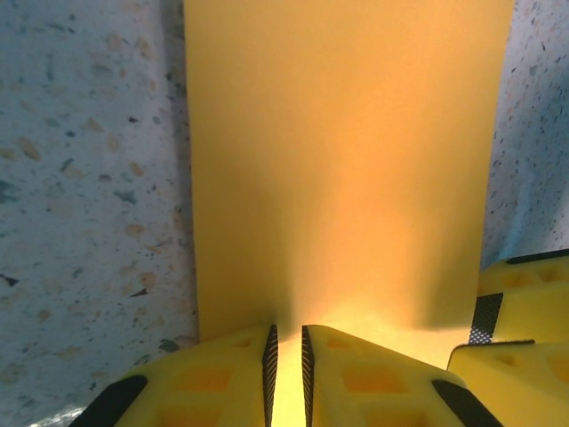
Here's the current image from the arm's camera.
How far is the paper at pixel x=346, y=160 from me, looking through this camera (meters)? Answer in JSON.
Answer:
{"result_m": 0.084}
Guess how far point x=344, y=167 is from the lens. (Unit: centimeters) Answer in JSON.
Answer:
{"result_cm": 8.4}
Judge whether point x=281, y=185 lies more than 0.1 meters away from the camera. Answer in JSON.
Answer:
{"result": false}
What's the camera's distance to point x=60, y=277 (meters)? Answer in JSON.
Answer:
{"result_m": 0.061}
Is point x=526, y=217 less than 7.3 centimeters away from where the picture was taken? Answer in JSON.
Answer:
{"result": false}
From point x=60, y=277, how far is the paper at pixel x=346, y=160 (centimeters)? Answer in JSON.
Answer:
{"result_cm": 6.4}
